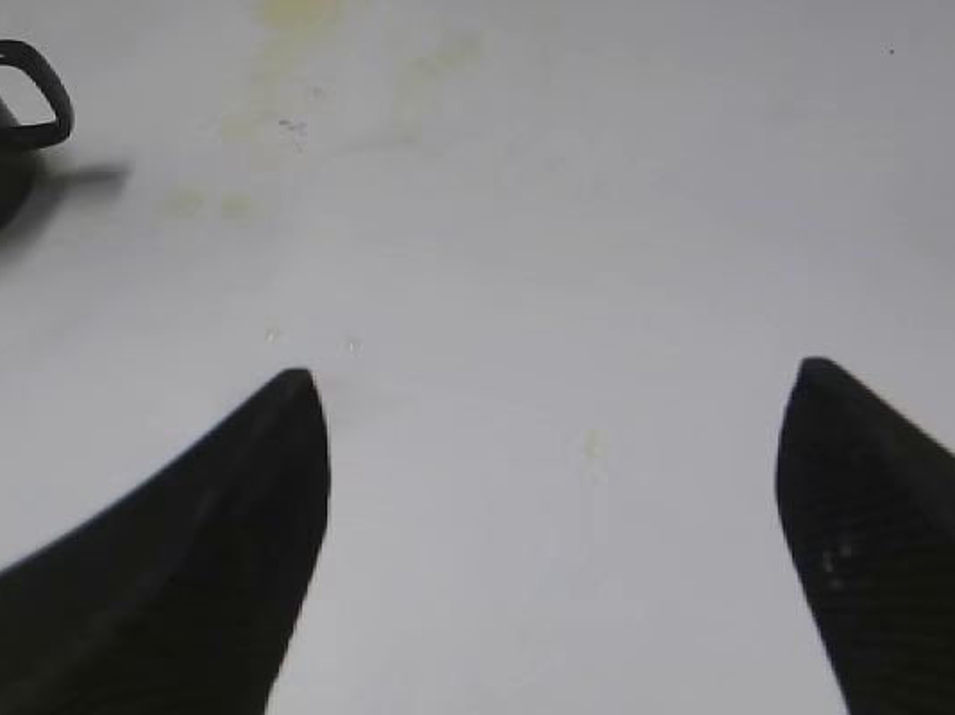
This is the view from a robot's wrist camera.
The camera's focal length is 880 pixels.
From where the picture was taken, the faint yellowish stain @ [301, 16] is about forty-nine centimetres away.
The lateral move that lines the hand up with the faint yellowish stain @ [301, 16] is fourteen centimetres to the left.
